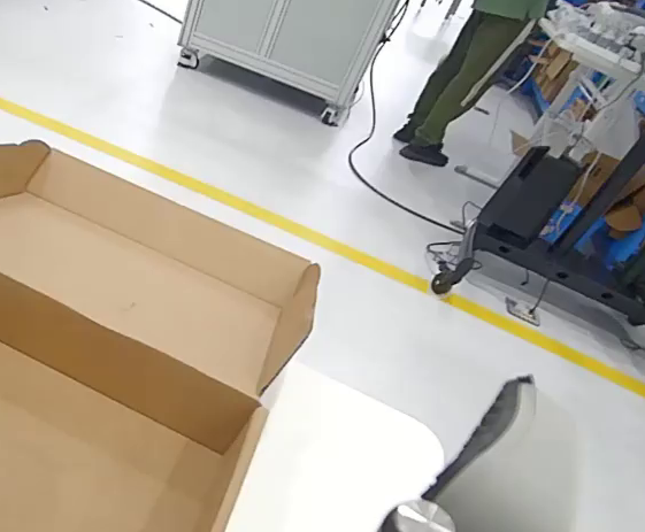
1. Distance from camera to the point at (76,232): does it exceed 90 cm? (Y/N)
N
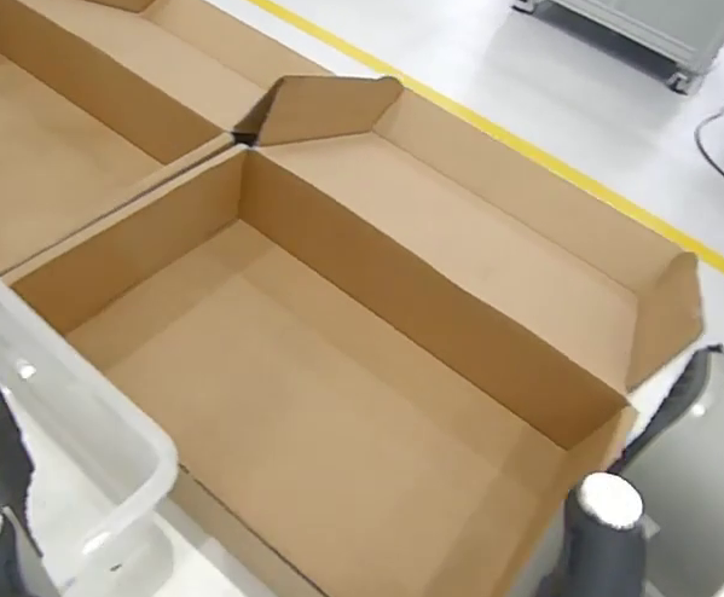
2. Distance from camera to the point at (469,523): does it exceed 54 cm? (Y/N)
N
